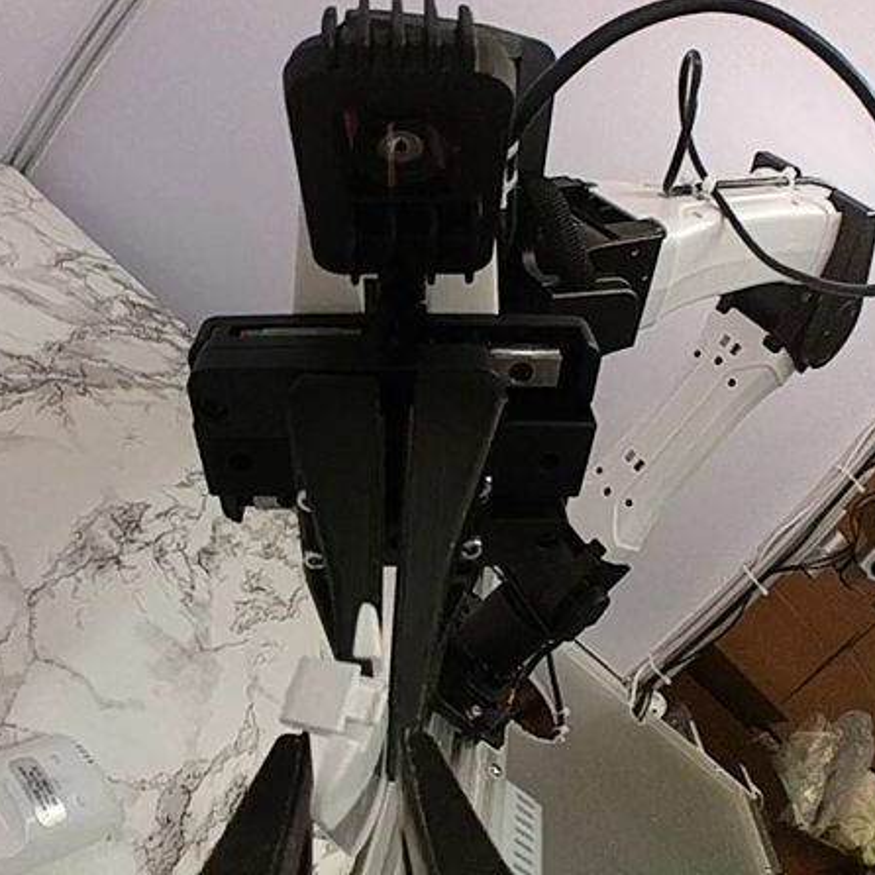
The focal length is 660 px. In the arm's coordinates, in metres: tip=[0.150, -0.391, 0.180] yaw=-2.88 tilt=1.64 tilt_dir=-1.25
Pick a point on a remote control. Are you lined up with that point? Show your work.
Remote control: at (32, 797)
Going straight down, the gripper lands: below the picture
Error right in the picture ≈ -0.024 m
Error up in the picture ≈ 0.059 m
Picture right, in the arm's axes = (cos(yaw), sin(yaw)) = (cos(-2.88), sin(-2.88)) = (-0.966, -0.259)
Picture up, in the arm's axes = (-sin(yaw), cos(yaw)) = (0.259, -0.966)
Move = error right × picture right + error up × picture up = -0.024 × (-0.966, -0.259) + 0.059 × (0.259, -0.966) = (0.038, -0.051) m
New position = tip + move = (0.150, -0.391) + (0.038, -0.051) = (0.188, -0.442) m
Length of the move = √(0.038² + (-0.051)²) = 0.064 m
Lined up (within 0.02 m)? 0.064 ≥ 0.02, so no
